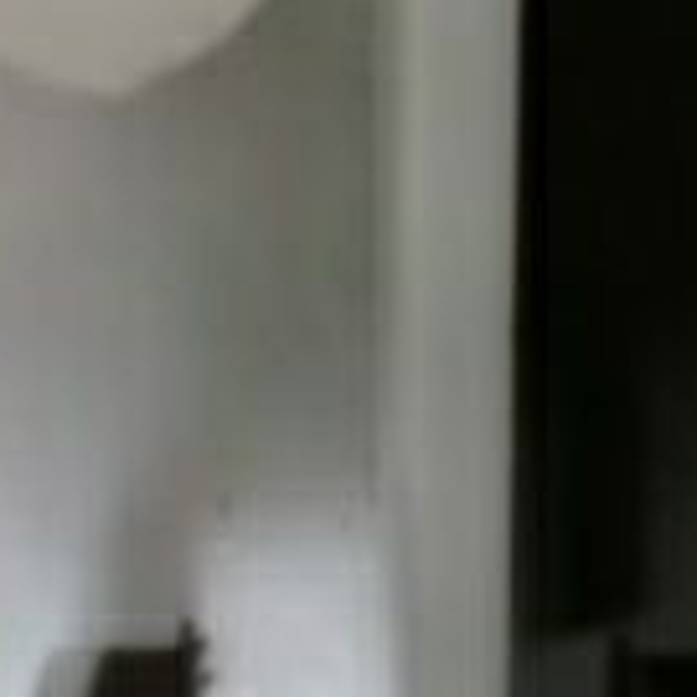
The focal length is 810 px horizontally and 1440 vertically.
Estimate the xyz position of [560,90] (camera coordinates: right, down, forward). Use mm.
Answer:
(23, -16, 88)

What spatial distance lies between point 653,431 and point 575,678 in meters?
0.020

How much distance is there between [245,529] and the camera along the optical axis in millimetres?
93

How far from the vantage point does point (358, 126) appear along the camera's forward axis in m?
0.086

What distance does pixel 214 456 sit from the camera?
0.297 feet

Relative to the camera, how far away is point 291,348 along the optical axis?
0.293 feet

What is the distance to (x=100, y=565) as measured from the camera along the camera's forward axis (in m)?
0.092

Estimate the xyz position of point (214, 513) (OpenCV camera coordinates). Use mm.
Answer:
(-15, 10, 92)

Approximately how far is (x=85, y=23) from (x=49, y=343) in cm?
2.3

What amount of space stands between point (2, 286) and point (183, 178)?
0.78 inches

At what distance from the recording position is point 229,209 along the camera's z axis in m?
0.086

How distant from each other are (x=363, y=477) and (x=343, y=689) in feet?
0.050

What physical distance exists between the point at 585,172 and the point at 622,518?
0.024 meters

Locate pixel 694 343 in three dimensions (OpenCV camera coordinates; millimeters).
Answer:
(40, 0, 95)

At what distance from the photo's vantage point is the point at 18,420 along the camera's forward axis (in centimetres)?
8.8

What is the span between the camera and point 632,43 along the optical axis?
0.289 feet

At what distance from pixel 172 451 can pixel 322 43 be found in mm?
30

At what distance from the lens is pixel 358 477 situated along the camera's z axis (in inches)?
3.66
